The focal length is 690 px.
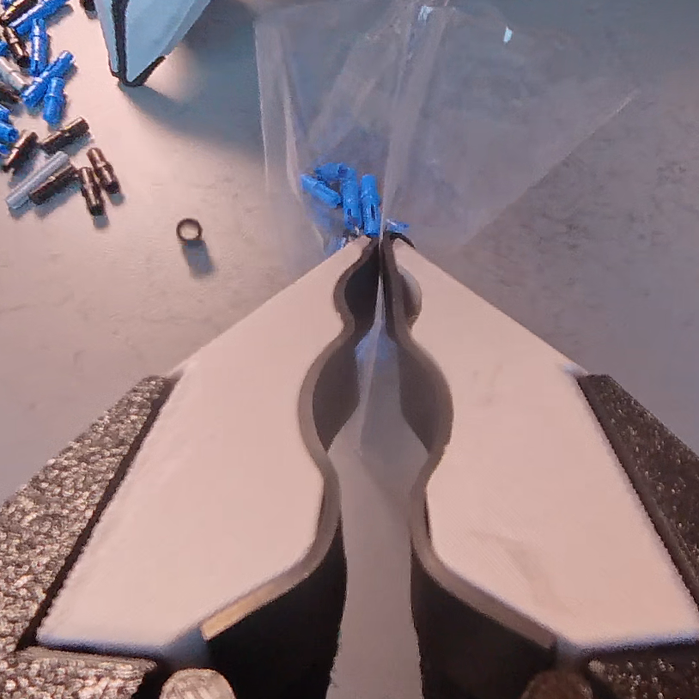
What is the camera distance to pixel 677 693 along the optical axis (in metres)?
0.060

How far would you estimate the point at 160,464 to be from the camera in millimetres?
85

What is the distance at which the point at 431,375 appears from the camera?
10.1 centimetres

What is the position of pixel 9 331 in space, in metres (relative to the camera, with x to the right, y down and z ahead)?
(-0.093, -0.006, 0.197)

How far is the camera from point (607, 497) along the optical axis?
78mm

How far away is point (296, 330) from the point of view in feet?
0.351

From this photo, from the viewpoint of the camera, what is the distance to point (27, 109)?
23.3 centimetres

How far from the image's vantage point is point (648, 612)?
0.066 metres

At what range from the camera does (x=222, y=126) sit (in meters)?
0.231

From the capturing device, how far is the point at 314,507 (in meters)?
0.079
